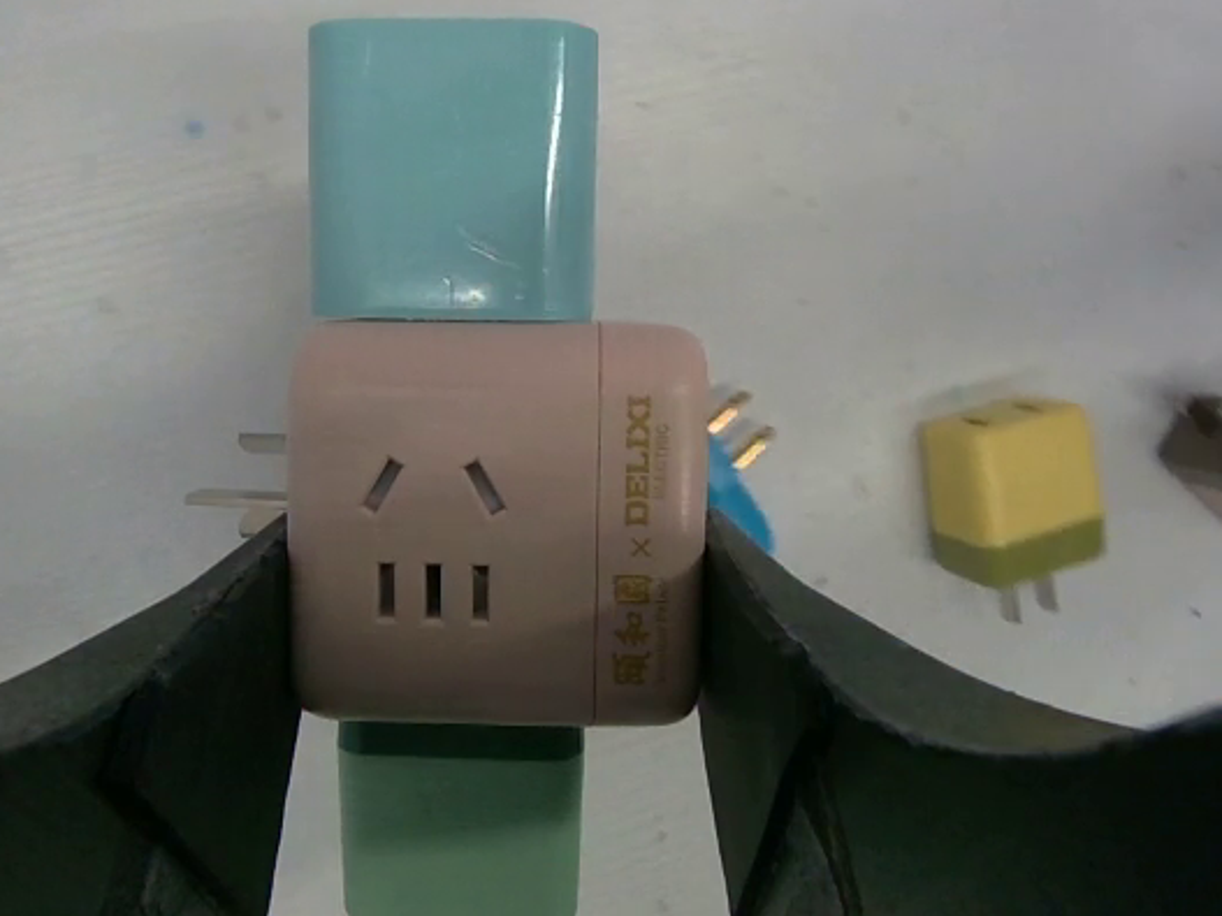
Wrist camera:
Q1. Is the teal rounded plastic plug located at column 453, row 163 too wide to fit between the fingers when they open to 3 centimetres?
A1. yes

Q2. which way does the green plastic plug located at column 455, row 826 move in the image to get to the teal rounded plastic plug located at column 453, row 163, up or down?
A2. up

Q3. For the pink plastic cube socket to reach the teal rounded plastic plug located at column 453, row 163, which vertical direction in the image does it need to move?
A3. up

